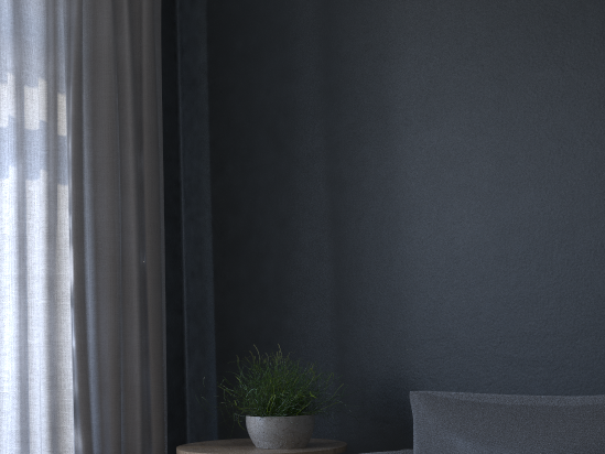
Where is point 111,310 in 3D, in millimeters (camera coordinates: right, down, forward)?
(-736, 321, 3721)

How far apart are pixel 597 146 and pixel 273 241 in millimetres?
1373

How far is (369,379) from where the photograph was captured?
11.7 ft

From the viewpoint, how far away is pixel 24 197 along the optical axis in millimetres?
3498

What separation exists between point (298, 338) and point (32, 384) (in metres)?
1.03

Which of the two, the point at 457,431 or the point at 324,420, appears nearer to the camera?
the point at 457,431

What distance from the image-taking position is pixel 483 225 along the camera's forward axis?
330cm

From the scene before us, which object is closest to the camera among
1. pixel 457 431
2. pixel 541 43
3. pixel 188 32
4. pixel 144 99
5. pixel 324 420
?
pixel 457 431

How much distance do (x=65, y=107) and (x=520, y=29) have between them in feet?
5.47

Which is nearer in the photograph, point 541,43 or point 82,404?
point 541,43

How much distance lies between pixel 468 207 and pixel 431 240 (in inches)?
7.2

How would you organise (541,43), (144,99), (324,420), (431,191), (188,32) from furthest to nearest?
(188,32) > (144,99) > (324,420) > (431,191) > (541,43)

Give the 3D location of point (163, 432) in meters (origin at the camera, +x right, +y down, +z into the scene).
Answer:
(-0.55, 0.82, 3.85)

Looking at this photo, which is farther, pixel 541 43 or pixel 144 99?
pixel 144 99

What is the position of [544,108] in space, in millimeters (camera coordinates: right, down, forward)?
(760, -372, 3178)

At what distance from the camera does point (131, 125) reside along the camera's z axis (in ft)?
12.7

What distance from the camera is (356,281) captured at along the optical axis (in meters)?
3.64

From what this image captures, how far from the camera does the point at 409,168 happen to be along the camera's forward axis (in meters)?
3.51

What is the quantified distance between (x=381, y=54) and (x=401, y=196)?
21.2 inches

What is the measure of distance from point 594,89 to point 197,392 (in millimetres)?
2073

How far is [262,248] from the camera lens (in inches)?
157

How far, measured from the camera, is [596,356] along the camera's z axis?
3.00 meters

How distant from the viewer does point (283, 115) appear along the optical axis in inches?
156
